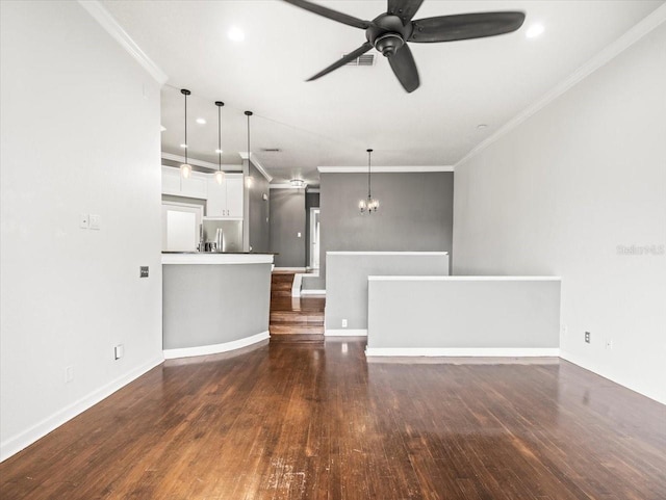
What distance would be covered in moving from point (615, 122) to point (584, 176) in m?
0.57

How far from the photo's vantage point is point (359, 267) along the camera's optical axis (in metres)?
5.01

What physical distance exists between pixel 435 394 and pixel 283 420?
137 centimetres

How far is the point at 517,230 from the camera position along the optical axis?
478 cm

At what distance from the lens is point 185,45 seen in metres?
3.09

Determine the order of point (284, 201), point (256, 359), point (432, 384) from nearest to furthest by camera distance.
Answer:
1. point (432, 384)
2. point (256, 359)
3. point (284, 201)

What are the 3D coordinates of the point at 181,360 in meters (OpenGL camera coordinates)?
(-1.75, -1.28, -3.76)

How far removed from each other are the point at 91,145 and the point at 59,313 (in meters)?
1.34

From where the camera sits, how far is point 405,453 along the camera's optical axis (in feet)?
6.57

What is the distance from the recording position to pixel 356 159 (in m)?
7.01

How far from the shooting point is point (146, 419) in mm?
2430

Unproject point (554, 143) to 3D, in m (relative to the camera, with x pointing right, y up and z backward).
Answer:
(2.71, 1.30, -3.98)

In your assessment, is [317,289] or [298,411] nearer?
[298,411]

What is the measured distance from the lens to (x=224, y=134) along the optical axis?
5.64 meters

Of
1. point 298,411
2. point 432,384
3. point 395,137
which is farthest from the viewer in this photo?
point 395,137

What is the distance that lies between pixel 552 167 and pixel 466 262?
298 cm

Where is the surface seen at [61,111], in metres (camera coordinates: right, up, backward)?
(-1.96, 1.00, -2.35)

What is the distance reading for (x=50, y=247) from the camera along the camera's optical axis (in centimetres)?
226

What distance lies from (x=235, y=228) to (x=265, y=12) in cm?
506

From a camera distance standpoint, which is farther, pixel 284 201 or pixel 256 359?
pixel 284 201

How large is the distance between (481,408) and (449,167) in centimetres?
604

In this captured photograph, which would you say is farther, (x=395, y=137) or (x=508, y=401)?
(x=395, y=137)

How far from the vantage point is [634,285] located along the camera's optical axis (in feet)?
9.66
